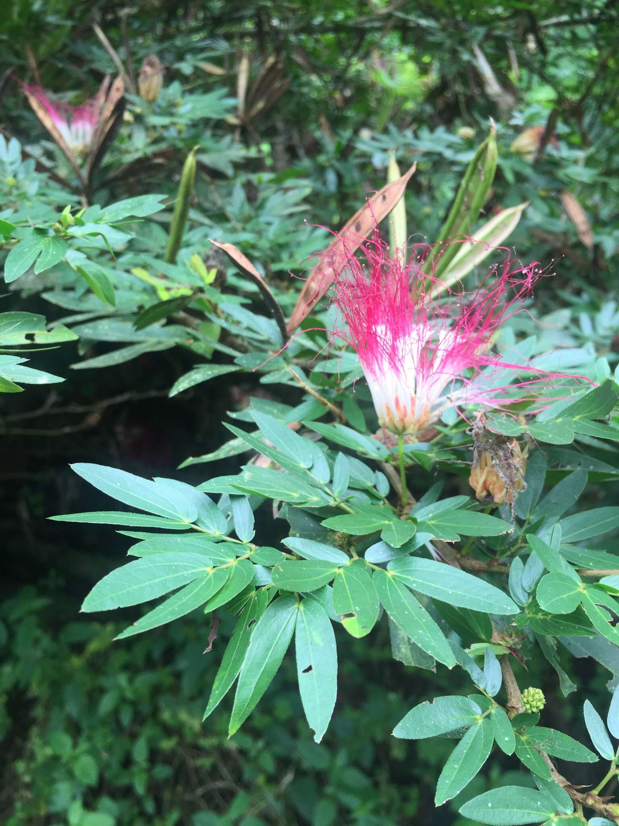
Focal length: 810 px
Physically, the brown twig in background at <114, 57> is about 2.1 in in length.
Side to side, the width of the pink powderpuff flower at <428, 334> is about 3.4 in.
distance from the brown twig in background at <114, 57> to the pink powderpuff flower at <428, 334> is roughly 12.6 in
Of the pair the brown twig in background at <114, 57> and the pink powderpuff flower at <428, 334>, the one farther out is the brown twig in background.
